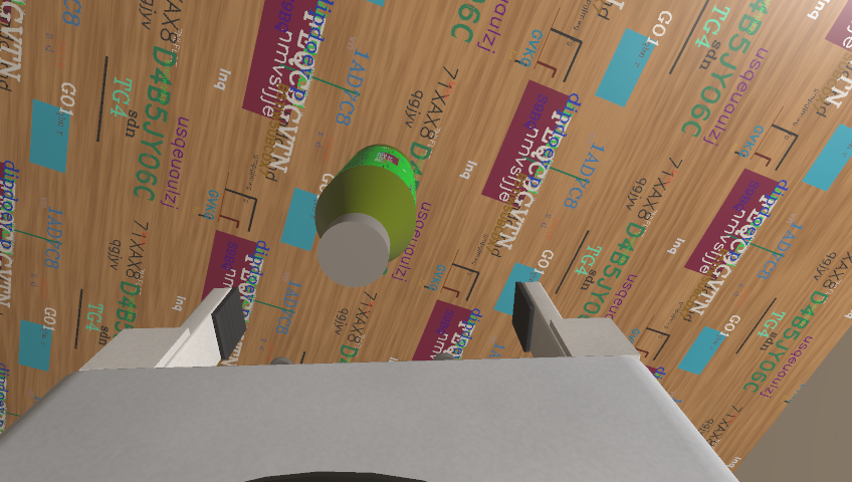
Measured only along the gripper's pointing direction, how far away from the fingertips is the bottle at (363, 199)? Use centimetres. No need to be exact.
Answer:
7 cm
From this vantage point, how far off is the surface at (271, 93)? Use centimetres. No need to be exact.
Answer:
31 cm
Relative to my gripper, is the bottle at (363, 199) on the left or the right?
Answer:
left
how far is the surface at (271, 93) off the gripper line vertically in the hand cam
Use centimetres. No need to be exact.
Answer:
up 6 cm
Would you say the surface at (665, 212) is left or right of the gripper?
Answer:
right
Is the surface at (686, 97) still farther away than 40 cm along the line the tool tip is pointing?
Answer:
no
